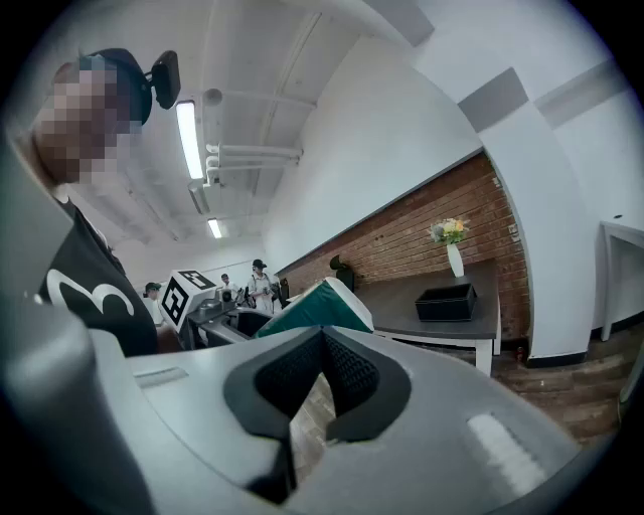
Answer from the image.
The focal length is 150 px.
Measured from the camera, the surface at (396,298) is 0.89 metres away.
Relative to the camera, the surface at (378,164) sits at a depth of 1.11 metres.
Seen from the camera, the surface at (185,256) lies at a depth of 3.67 metres.
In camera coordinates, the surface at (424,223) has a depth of 1.06 metres.
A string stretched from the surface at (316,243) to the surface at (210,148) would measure 1.85 metres.
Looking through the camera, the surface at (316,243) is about 2.22 metres away.
